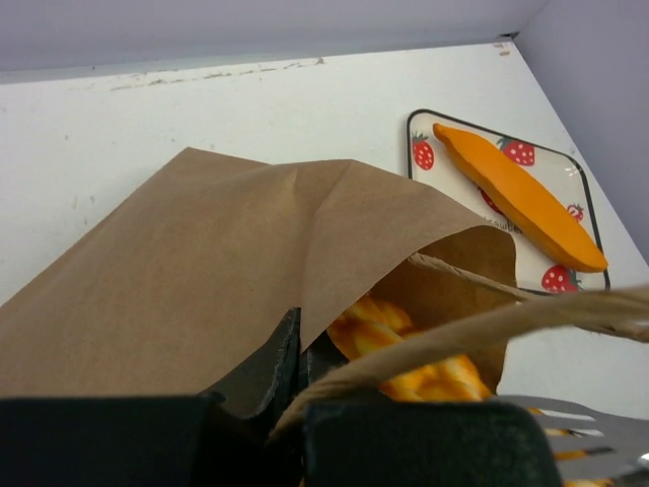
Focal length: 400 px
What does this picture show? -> A brown paper bag with a twisted handle lies on a white surface with something yellow and orange inside it, near a strawberry-patterned tray holding a long orange object, with dark gripper parts at the bottom edge.
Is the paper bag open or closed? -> Open
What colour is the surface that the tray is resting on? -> White
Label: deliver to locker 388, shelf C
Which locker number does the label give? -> 388
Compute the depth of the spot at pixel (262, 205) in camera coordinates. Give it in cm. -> Approximately 28.9cm.
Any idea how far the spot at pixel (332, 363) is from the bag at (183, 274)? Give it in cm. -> The distance is about 22.4cm.
